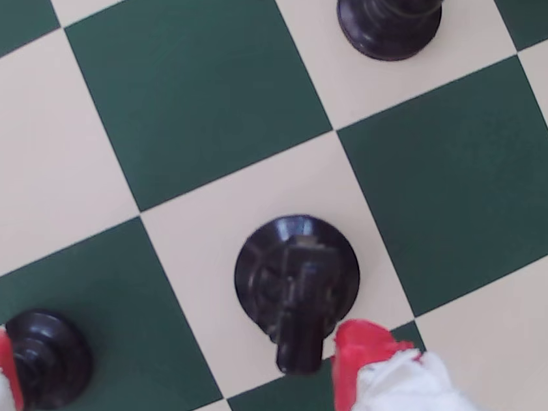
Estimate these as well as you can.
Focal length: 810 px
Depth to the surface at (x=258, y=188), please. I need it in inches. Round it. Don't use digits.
Six inches
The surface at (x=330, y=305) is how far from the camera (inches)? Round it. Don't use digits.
Five inches
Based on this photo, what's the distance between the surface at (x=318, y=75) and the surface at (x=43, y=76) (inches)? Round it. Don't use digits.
Two inches
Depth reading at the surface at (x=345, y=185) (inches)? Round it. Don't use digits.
Six inches
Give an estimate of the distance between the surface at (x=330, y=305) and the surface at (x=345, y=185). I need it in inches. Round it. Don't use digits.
One inch
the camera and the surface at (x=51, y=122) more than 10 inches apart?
No
